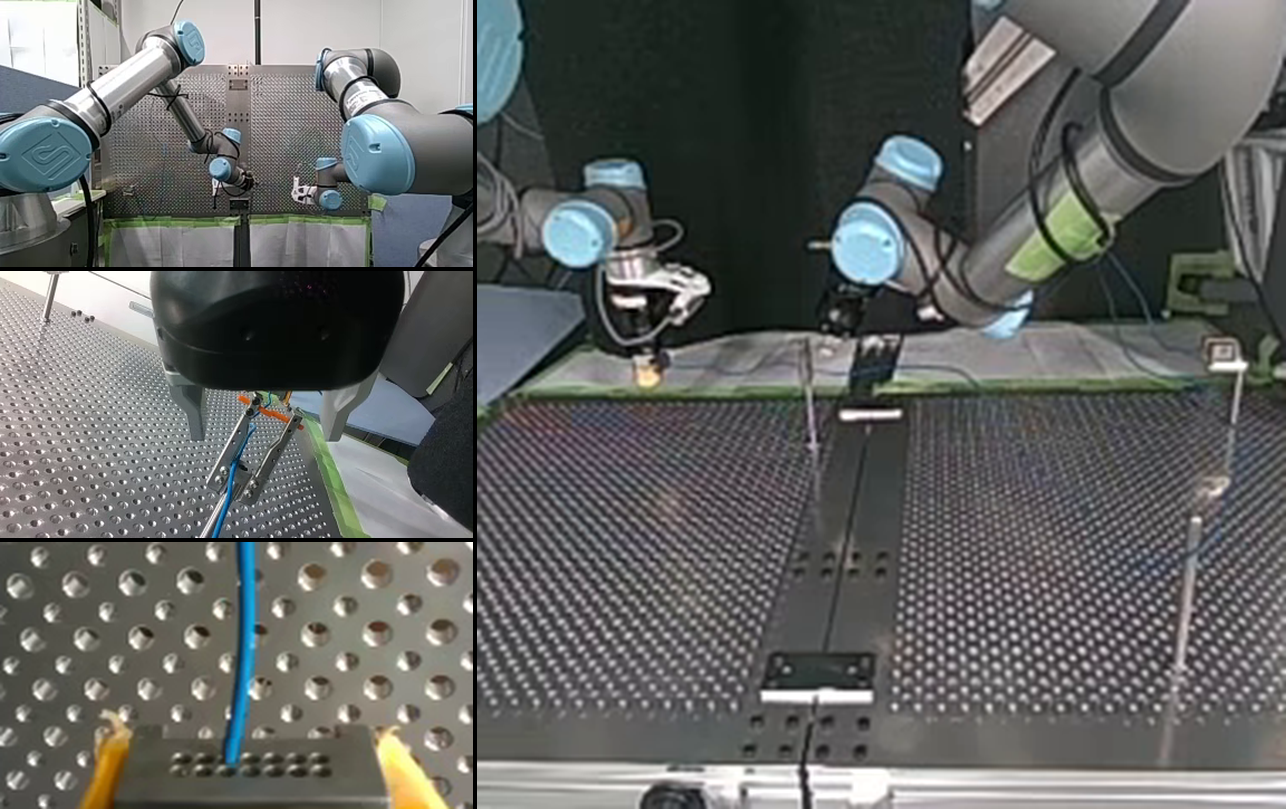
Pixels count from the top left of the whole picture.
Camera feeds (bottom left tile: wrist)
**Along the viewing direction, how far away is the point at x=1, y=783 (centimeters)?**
About 29 centimeters.

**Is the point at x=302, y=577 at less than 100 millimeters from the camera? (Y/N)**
N.

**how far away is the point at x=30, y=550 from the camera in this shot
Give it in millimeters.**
243 millimeters, roughly.

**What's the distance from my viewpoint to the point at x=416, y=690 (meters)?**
Roughly 0.24 meters from the viewpoint.

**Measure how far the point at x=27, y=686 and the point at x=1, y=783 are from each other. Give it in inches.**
About 2 inches apart.

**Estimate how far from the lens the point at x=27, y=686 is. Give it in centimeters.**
Estimated at 27 centimeters.

